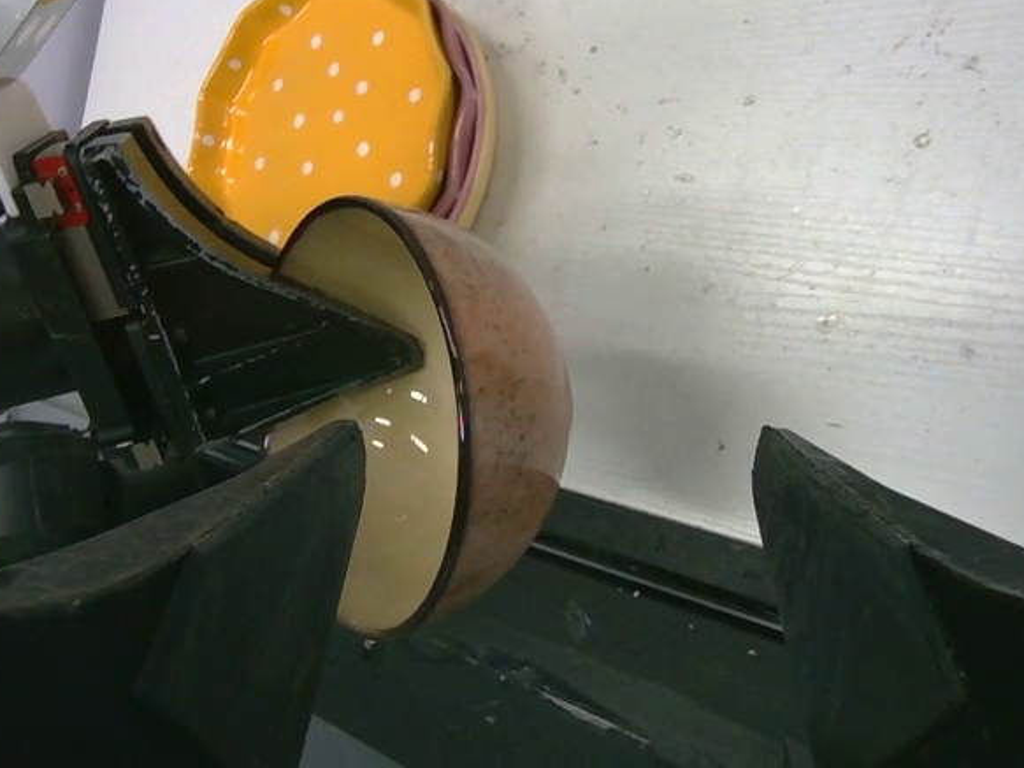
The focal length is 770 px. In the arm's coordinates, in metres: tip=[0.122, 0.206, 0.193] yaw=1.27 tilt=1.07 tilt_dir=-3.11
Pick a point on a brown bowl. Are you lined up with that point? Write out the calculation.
Brown bowl: at (466, 424)
Spot straight below the gripper: (805, 430)
Offset right in the image ~ -0.035 m
Offset up in the image ~ 0.003 m
Image right, in the arm's axes = (cos(yaw), sin(yaw)) = (cos(1.27), sin(1.27)) = (0.296, 0.955)
Image up, in the arm's axes = (-sin(yaw), cos(yaw)) = (-0.955, 0.296)
Move = offset right * image right + offset up * image up = -0.035 * (0.296, 0.955) + 0.003 * (-0.955, 0.296) = (-0.013, -0.033) m
Goal = tip + move = (0.122, 0.206) + (-0.013, -0.033) = (0.109, 0.173) m
Length of the move = sqrt((-0.013)**2 + (-0.033)**2) = 0.035 m
Lined up (within 0.02 m)? 0.035 >= 0.02, so no
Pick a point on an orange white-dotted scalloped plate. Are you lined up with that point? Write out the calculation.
Orange white-dotted scalloped plate: at (327, 92)
Spot straight below the gripper: (805, 430)
Offset right in the image ~ -0.244 m
Offset up in the image ~ 0.186 m
Image right, in the arm's axes = (cos(yaw), sin(yaw)) = (cos(1.27), sin(1.27)) = (0.296, 0.955)
Image up, in the arm's axes = (-sin(yaw), cos(yaw)) = (-0.955, 0.296)
Move = offset right * image right + offset up * image up = -0.244 * (0.296, 0.955) + 0.186 * (-0.955, 0.296) = (-0.250, -0.178) m
Goal = tip + move = (0.122, 0.206) + (-0.250, -0.178) = (-0.128, 0.028) m
Length of the move = sqrt((-0.250)**2 + (-0.178)**2) = 0.307 m
Lined up (within 0.02 m)? 0.307 >= 0.02, so no
